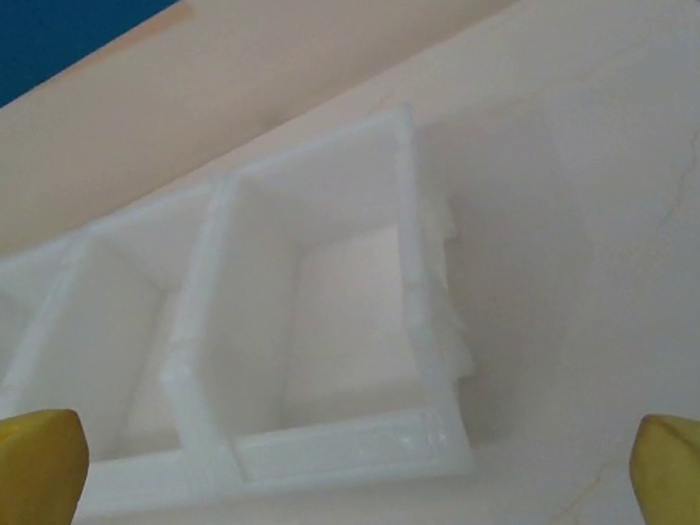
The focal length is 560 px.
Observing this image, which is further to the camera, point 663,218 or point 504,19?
point 504,19

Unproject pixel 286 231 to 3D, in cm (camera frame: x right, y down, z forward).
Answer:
(-4.1, -2.0, 36.1)

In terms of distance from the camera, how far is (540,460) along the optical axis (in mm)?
235

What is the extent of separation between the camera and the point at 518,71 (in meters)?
0.40

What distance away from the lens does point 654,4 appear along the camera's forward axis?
0.38 m

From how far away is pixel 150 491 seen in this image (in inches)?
10.78

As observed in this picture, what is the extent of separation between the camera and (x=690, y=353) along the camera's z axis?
0.23m

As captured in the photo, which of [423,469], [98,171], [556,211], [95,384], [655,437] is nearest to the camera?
[655,437]

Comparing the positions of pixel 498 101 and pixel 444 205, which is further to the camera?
pixel 498 101

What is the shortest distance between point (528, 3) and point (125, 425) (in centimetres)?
43.7

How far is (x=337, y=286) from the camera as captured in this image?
0.34 metres

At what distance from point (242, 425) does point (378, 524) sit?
0.08 meters

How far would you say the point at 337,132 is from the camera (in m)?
0.31

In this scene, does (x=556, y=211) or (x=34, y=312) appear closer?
(x=556, y=211)

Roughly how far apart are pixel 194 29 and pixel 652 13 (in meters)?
0.35

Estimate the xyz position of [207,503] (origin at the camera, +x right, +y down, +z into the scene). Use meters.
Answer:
(-0.075, 0.127, 0.297)

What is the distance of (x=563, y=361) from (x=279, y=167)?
18.4cm

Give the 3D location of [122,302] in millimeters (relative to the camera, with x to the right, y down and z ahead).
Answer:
(-156, 27, 383)

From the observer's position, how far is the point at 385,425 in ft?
0.75

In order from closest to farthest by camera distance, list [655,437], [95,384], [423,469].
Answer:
[655,437] < [423,469] < [95,384]

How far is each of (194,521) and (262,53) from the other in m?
0.37

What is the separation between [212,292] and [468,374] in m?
0.13

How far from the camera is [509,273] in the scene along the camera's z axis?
0.30m
